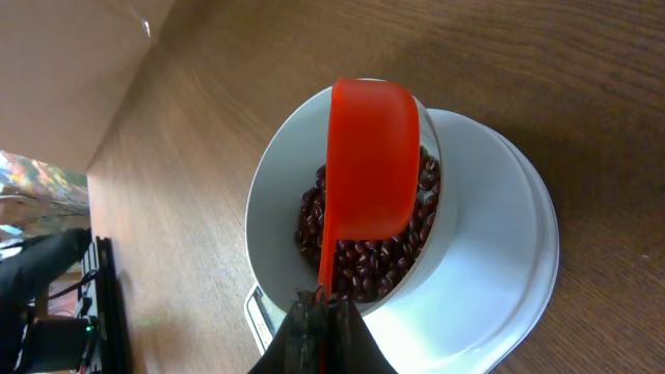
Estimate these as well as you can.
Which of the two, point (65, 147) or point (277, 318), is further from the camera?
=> The more distant is point (65, 147).
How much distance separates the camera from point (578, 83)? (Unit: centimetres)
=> The camera is 18.4cm from point (578, 83).
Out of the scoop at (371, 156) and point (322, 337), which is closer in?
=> That would be point (322, 337).
